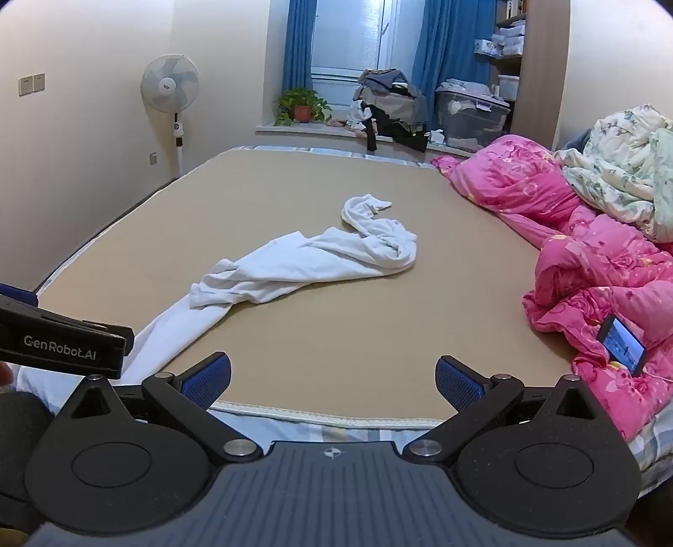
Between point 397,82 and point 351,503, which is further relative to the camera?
point 397,82

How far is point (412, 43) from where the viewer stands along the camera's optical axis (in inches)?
87.92

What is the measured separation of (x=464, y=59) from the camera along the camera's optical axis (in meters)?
2.185

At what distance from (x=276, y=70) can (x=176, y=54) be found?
87.9 centimetres

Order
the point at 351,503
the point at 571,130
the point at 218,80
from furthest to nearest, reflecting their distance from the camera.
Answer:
the point at 218,80 > the point at 571,130 > the point at 351,503

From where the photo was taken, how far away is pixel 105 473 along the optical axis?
0.128 ft

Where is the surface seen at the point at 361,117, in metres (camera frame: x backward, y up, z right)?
(-2.079, 1.220, 0.213)

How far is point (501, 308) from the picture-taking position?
63.6 centimetres

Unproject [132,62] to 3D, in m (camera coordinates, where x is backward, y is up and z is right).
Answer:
(-1.381, 1.480, -1.341)

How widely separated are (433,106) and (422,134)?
1.617 feet

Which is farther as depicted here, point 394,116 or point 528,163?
point 394,116

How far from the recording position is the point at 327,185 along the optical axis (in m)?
1.169

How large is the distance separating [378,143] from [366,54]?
3.681 feet

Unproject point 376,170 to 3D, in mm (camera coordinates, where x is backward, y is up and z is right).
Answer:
(-1440, 544, 213)

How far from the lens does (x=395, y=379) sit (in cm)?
46.5

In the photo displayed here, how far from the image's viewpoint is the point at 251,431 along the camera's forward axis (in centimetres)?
36.3

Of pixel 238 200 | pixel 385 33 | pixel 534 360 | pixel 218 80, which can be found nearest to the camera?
pixel 534 360

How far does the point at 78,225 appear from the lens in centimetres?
138.2

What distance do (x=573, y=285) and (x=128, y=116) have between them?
2.435m

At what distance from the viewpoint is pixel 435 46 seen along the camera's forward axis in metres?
2.139

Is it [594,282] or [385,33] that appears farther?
[385,33]

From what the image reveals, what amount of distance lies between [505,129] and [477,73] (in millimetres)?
784

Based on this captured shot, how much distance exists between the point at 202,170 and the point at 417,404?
51.46 inches
